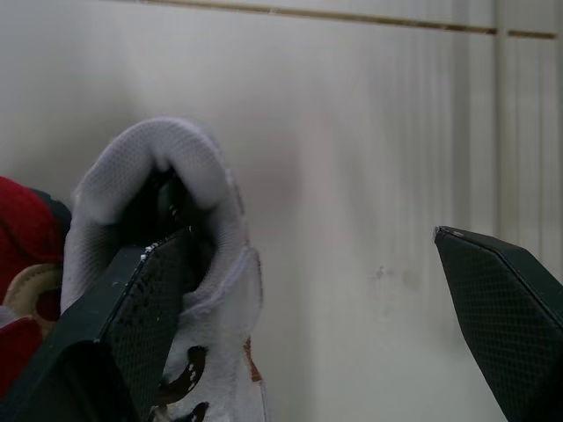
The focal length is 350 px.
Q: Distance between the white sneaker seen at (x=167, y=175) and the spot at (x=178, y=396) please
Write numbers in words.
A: Six centimetres
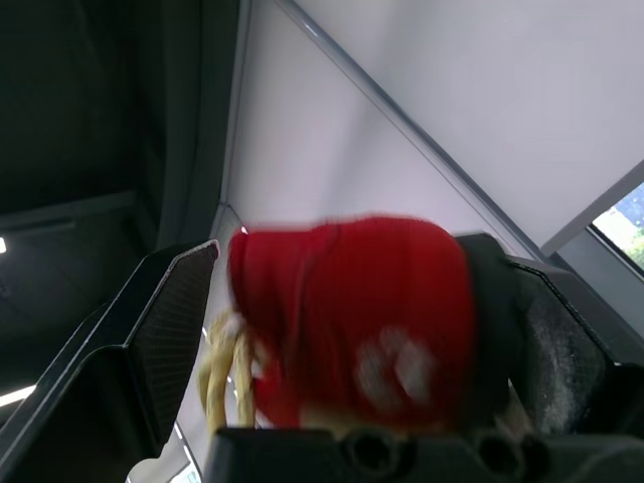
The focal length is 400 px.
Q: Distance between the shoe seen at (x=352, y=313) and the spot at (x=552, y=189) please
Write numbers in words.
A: Eighty-seven centimetres
